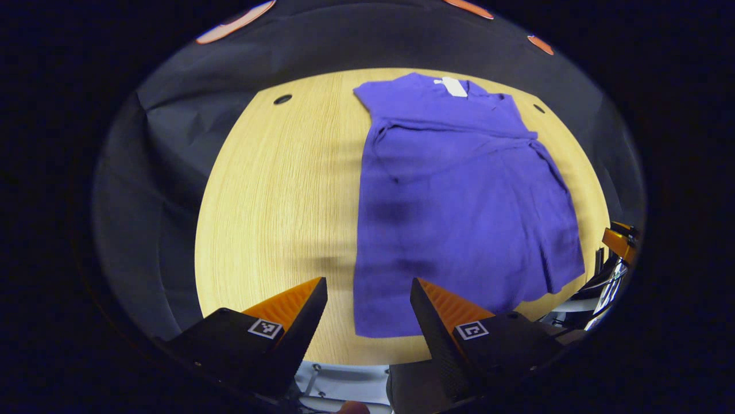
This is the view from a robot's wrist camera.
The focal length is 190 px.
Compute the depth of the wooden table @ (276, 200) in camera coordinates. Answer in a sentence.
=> The camera is 27.9 cm from the wooden table @ (276, 200).
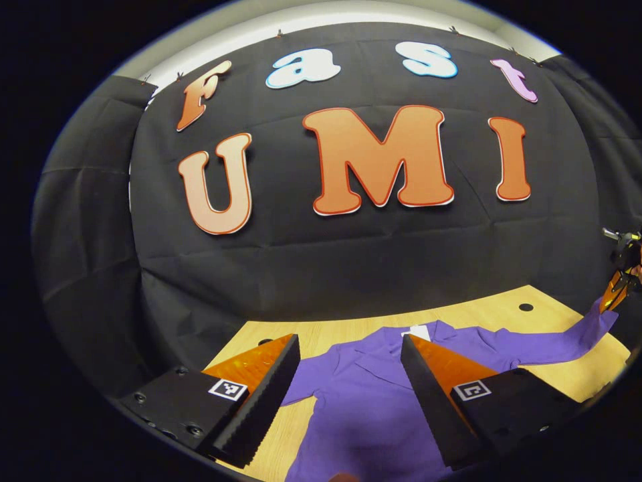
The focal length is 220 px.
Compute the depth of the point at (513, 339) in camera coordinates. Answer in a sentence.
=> The camera is 34.1 cm from the point at (513, 339).
